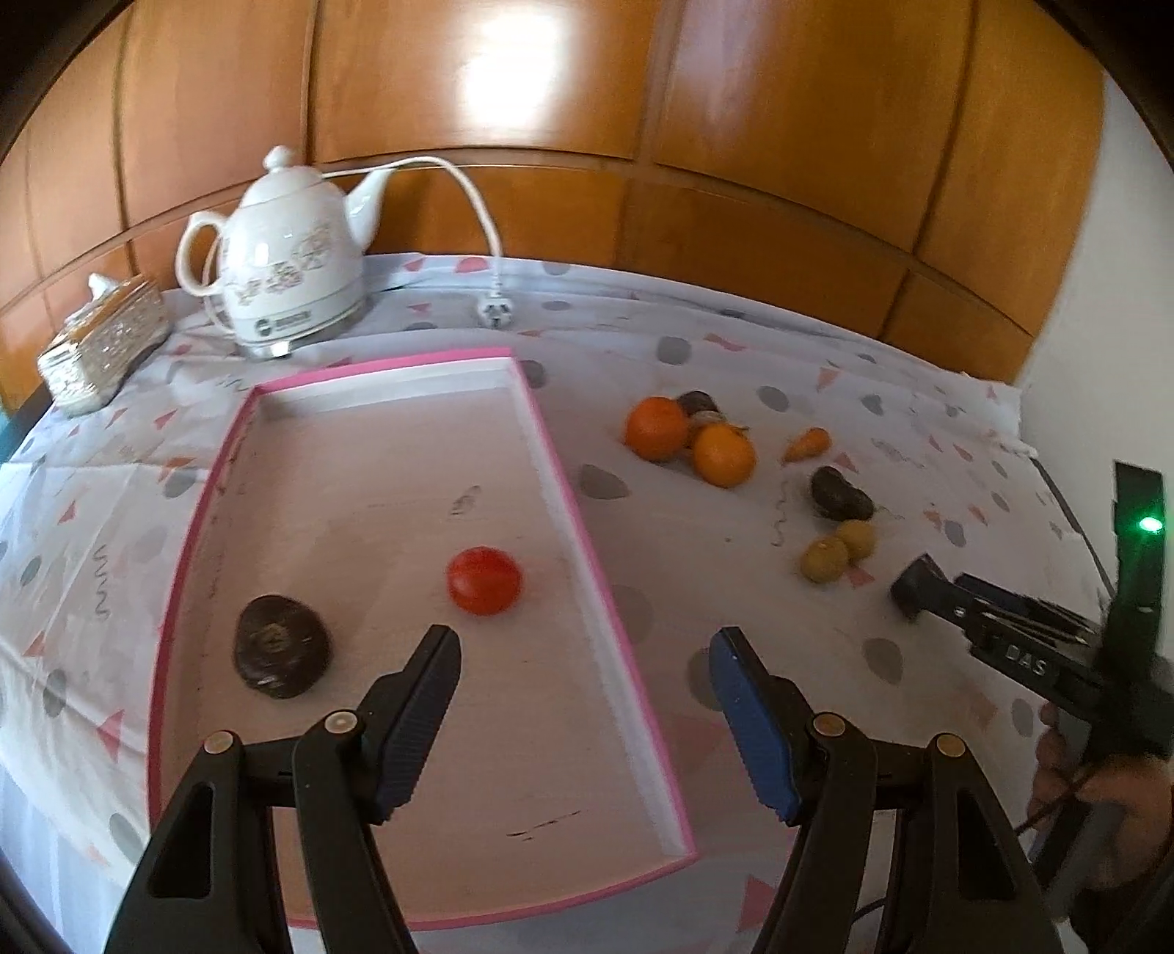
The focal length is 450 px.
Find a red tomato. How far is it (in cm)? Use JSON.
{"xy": [485, 580], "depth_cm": 17.2}
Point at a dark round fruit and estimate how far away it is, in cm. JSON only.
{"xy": [281, 655], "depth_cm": 13.4}
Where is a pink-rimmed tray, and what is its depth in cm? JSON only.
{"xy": [552, 472], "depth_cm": 21.3}
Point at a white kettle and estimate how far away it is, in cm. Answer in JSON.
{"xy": [290, 276], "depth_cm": 28.1}
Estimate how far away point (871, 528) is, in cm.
23.9
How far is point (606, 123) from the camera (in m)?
0.337
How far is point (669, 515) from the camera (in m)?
0.242
